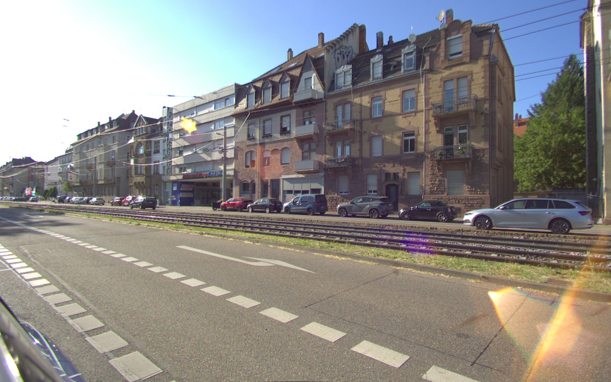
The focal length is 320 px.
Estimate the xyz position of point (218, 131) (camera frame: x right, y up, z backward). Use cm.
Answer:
(-1133, 781, -4379)

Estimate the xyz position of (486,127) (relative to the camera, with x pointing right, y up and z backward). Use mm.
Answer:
(13259, 4352, -22629)

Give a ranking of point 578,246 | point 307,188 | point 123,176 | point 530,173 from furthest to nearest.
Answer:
point 123,176 > point 530,173 > point 307,188 > point 578,246

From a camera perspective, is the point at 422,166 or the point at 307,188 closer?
the point at 422,166

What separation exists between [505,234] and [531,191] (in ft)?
130

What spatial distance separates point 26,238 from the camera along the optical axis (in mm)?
10924

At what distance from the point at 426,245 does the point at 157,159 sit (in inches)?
2143

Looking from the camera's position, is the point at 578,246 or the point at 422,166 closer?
the point at 578,246

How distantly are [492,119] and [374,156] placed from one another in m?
9.31

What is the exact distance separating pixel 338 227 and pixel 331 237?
3.85 metres

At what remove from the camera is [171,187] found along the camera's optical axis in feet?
172

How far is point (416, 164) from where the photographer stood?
26041 mm

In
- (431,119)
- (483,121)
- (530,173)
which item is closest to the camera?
(483,121)

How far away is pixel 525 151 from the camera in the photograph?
43.4 metres

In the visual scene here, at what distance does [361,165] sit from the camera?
29.2 meters

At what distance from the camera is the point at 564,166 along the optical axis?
3668cm

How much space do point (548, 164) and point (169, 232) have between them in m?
41.5

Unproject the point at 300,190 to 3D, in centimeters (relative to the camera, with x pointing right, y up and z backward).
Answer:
(-1, -9, -3397)

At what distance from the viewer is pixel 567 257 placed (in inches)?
310

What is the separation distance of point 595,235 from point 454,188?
39.1ft

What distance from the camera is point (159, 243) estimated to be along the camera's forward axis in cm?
965

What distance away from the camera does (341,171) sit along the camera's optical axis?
30657 millimetres

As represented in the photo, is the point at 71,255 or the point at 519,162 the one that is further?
the point at 519,162
